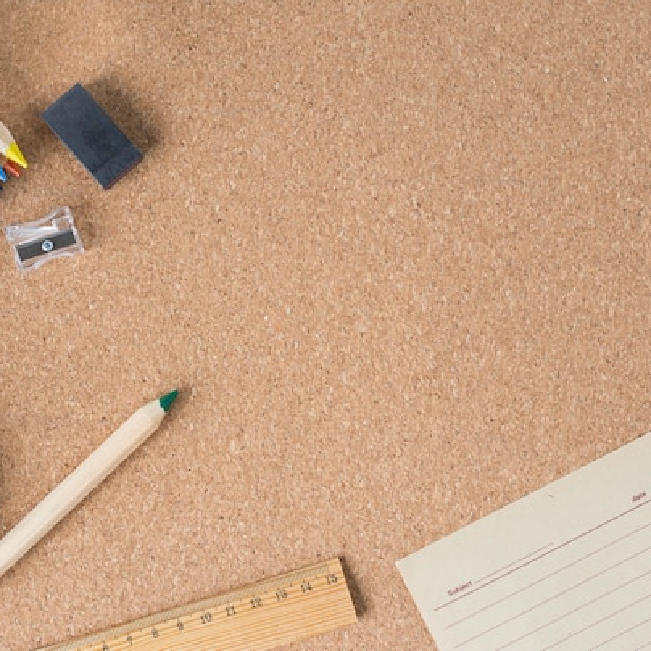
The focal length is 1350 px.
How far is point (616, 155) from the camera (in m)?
0.535
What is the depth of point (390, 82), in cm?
53.0
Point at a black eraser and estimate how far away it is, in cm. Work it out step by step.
Pixel: (92, 136)
Edge pixels: (58, 99), (124, 173)
Size in pixels = √((124 − 58)² + (173 − 99)²) = 99 px
Physical size ≈ 3.8 cm
Depth = focal length × physical size ÷ size in pixels = 1350 × 3.8 ÷ 99 = 51.8 cm
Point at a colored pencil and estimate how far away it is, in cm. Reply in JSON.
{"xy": [52, 510], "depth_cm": 50.9}
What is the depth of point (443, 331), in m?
0.525
